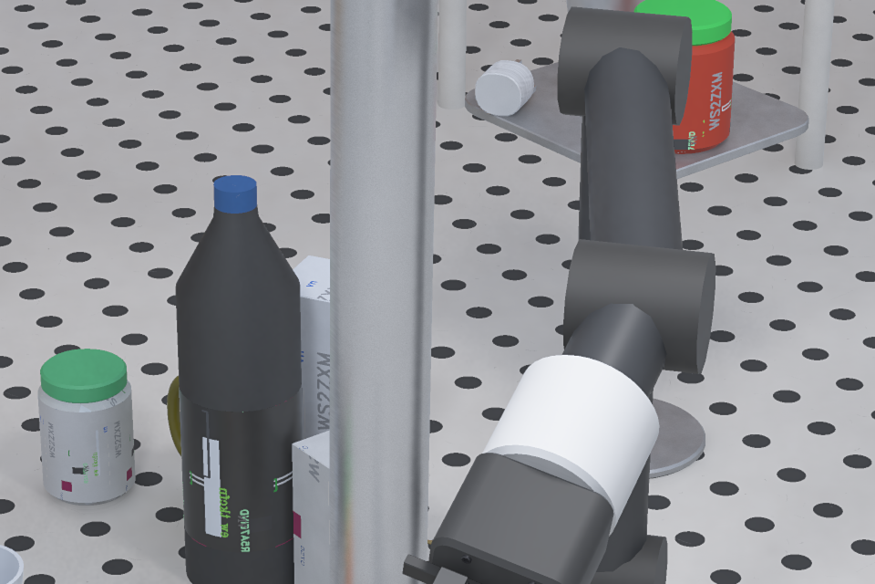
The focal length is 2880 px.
Is the jar at pixel (86, 427) more distant from the camera than 1m? yes
Can you tell me which is farther away, the bottle at pixel (239, 396) or pixel (618, 304)? Answer in a sentence. In this photo, of the bottle at pixel (239, 396) and pixel (618, 304), the more distant one is the bottle at pixel (239, 396).
Depth of pixel (676, 463) from the viewer? Tell me briefly. The camera depth at pixel (676, 463) is 2.27m.
how much behind pixel (263, 535) is pixel (140, 166)
Answer in a sentence. The depth of pixel (140, 166) minus the depth of pixel (263, 535) comes out to 0.73m.
If you measured straight from the charger at pixel (504, 88) to the jar at pixel (86, 427) with a ruler, what would you get? Answer in a sentence. The straight-line distance between the charger at pixel (504, 88) and the jar at pixel (86, 427) is 0.41m.
